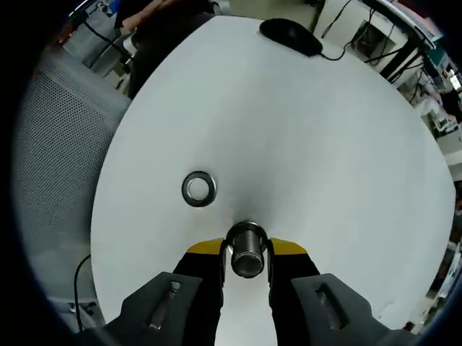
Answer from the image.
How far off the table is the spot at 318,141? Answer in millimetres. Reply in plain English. Its height is 0 mm.
